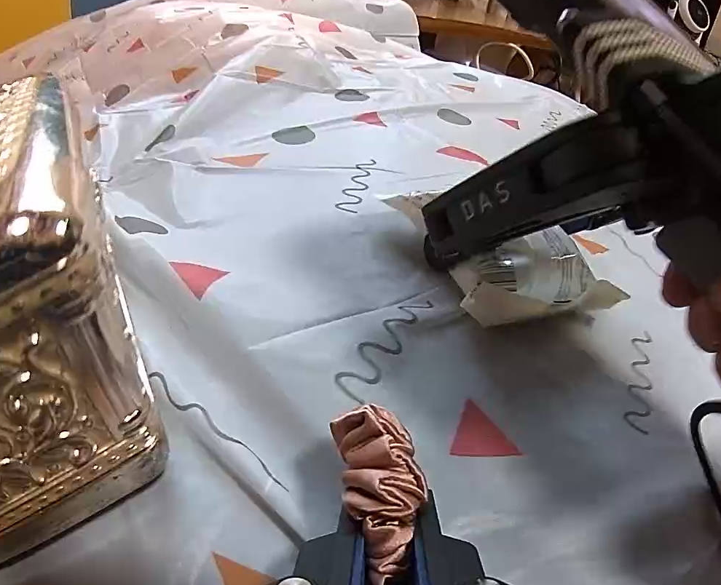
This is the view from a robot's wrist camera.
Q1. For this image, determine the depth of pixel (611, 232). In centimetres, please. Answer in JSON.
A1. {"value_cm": 28}

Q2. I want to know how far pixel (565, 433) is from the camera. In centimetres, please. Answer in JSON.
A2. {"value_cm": 15}

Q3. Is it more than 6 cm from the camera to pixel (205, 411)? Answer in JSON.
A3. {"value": true}

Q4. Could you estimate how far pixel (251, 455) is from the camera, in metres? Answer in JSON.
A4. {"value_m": 0.13}

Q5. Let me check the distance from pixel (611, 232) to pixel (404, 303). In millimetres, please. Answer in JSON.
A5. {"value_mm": 182}

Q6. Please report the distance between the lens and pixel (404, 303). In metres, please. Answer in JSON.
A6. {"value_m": 0.20}

